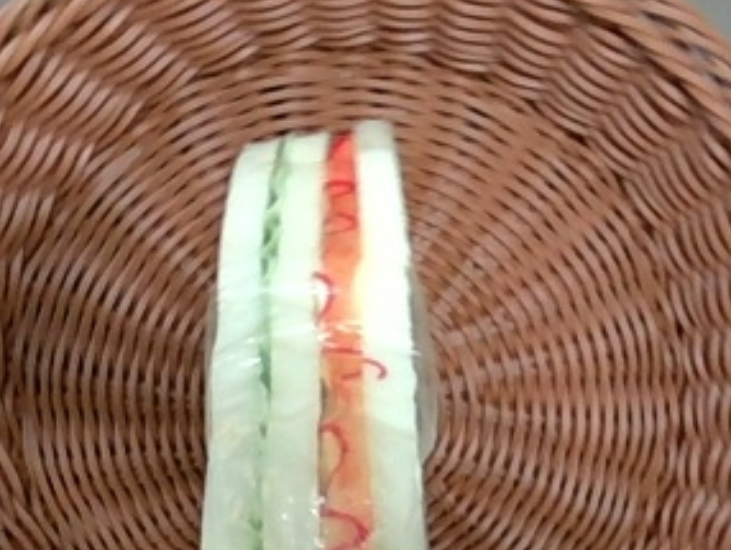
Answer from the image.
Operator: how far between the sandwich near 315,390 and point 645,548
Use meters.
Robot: Roughly 0.151 m
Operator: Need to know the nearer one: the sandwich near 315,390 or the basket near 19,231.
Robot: The sandwich
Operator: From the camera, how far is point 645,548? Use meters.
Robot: Roughly 0.320 m
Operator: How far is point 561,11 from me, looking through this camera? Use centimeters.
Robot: Roughly 27.5 cm
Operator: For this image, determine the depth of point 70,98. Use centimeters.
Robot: Roughly 28.8 cm
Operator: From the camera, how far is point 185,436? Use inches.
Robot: Roughly 12.5 in
